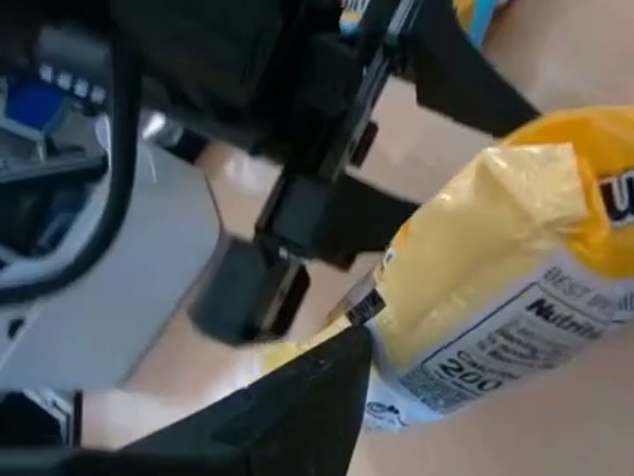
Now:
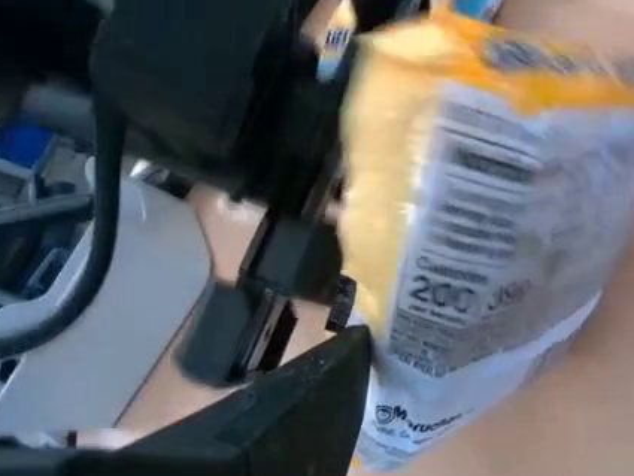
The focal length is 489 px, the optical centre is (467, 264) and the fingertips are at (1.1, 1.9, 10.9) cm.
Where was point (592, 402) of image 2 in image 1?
[608, 385]
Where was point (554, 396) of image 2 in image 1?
[568, 376]
